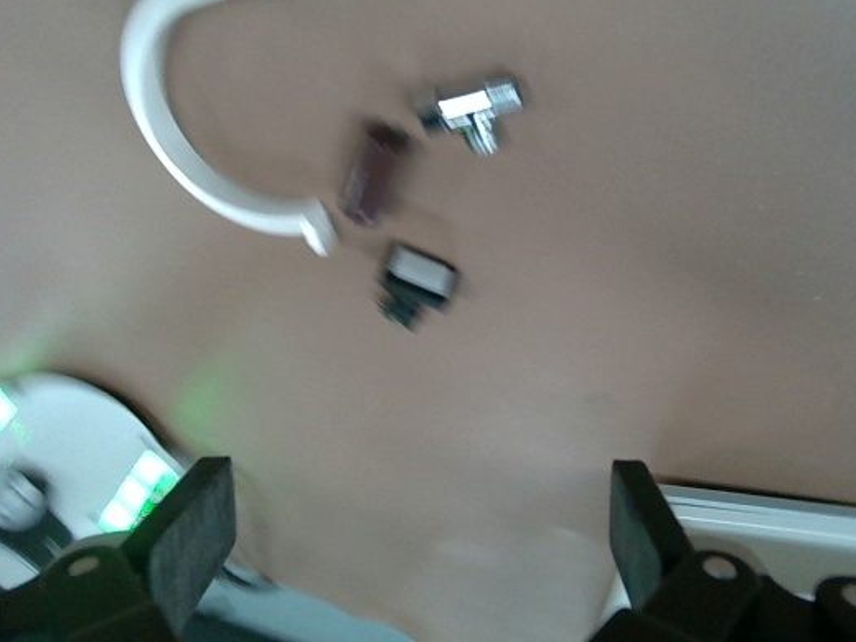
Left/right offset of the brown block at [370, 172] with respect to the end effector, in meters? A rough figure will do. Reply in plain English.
Taken left-right from the claw, the brown block at [370, 172] is located 0.05 m left.
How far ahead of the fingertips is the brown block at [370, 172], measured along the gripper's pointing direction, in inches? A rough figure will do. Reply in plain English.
The forward distance from the fingertips along the gripper's pointing direction to the brown block at [370, 172] is 9 in.
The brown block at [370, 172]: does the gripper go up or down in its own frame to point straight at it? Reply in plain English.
In the gripper's frame, pointing straight at the brown block at [370, 172] requires the gripper to move up.
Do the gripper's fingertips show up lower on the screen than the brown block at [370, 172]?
Yes.
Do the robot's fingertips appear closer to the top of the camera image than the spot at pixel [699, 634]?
Yes.
